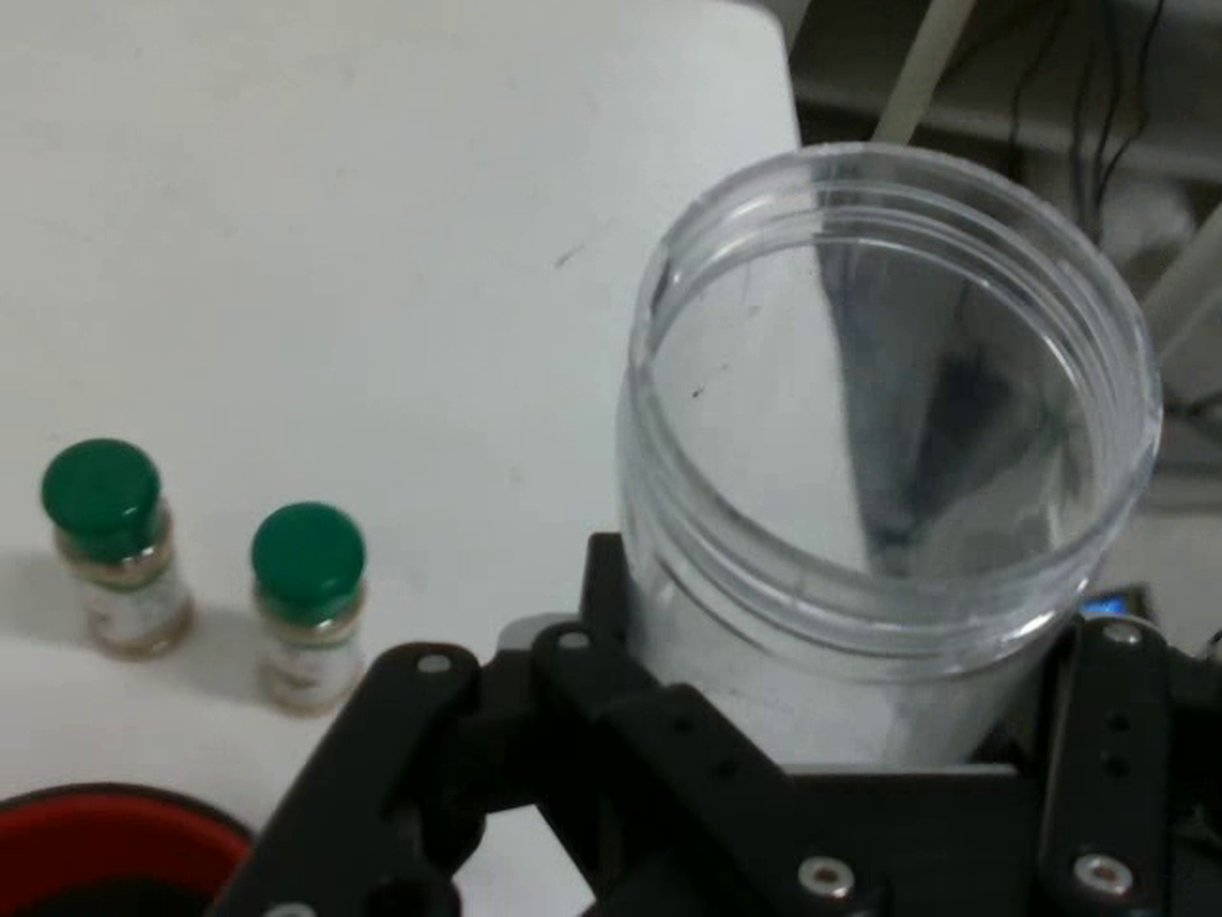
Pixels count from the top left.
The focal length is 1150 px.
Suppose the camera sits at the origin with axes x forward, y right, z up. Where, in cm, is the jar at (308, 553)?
(37.7, -9.9, -3.1)
